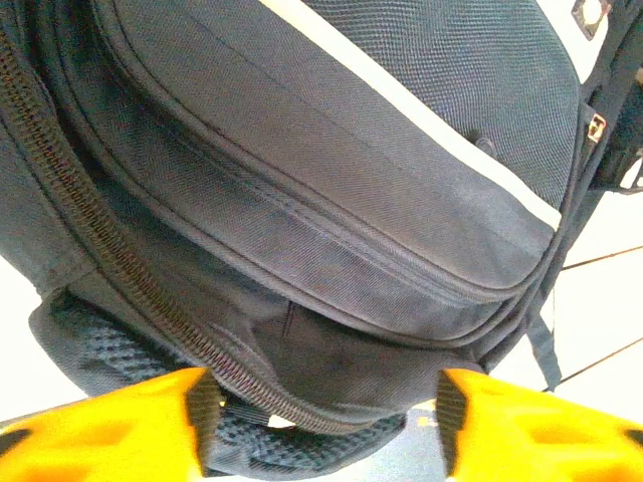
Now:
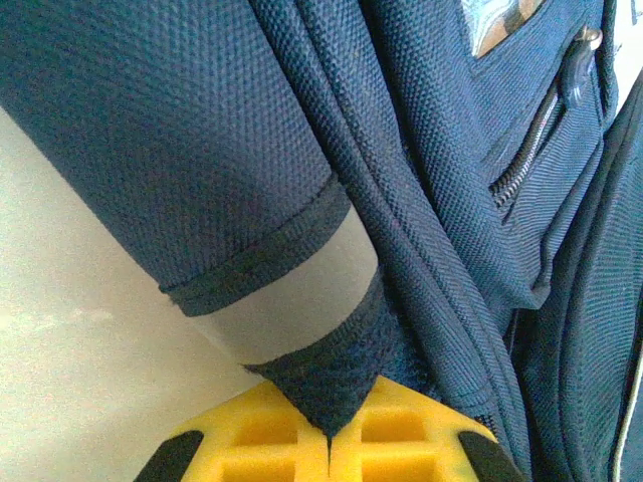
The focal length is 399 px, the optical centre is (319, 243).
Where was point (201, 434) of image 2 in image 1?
on the gripper
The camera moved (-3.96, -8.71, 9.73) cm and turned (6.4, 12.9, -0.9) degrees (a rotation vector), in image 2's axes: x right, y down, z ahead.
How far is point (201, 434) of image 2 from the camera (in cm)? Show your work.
In image 1: it moves with the camera, so can't triangulate
Depth by eye ~ 6.3 cm
